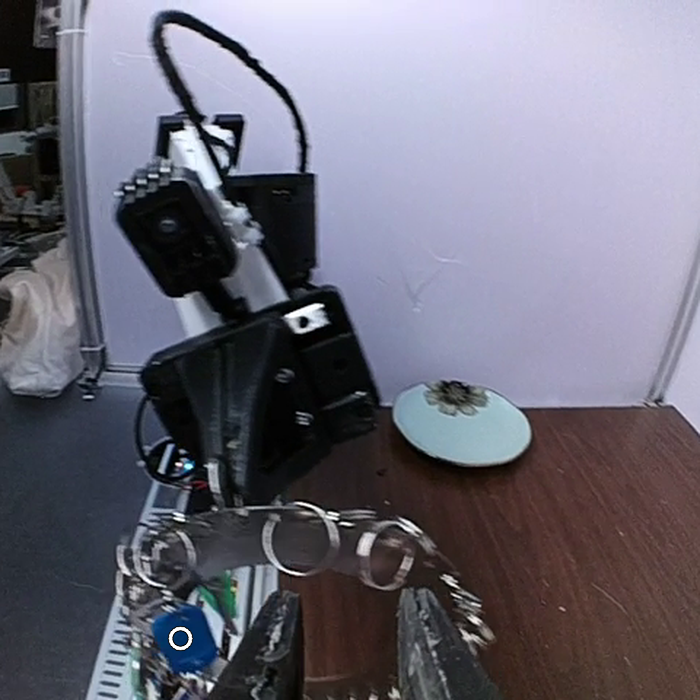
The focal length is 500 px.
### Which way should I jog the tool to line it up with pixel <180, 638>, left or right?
Left.

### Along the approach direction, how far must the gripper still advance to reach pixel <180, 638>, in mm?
33 mm.

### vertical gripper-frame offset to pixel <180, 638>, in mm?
Down by 68 mm.

